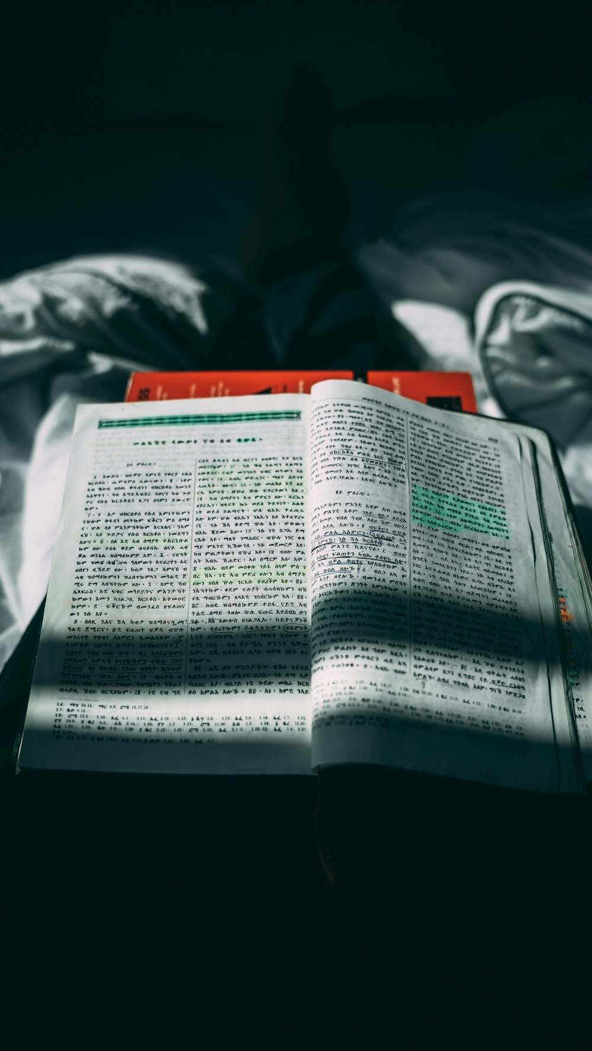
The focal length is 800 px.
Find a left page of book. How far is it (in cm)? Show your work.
Location: (180, 593)
Edge pixels: (151, 769), (208, 400)
Size in the image = √((208 − 151)² + (769 − 400)²) = 373 px
True size ≈ 18.1 cm
Distance = focal length × true size / size in the image = 800 × 18.1 / 373 = 38.8 cm
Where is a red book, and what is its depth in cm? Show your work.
Location: (302, 385)
Edge pixels: (128, 385), (472, 388)
Size in the image = √((472 − 128)² + (388 − 385)²) = 344 px
True size ≈ 22.7 cm
Distance = focal length × true size / size in the image = 800 × 22.7 / 344 = 52.8 cm
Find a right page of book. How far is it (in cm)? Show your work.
Location: (430, 595)
Edge pixels: (383, 393), (474, 778)
Size in the image = √((474 − 383)² + (778 − 393)²) = 396 px
True size ≈ 18.6 cm
Distance = focal length × true size / size in the image = 800 × 18.6 / 396 = 37.6 cm
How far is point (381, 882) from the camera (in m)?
0.34
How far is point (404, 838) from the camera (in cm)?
34.0
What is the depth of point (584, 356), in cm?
62.3
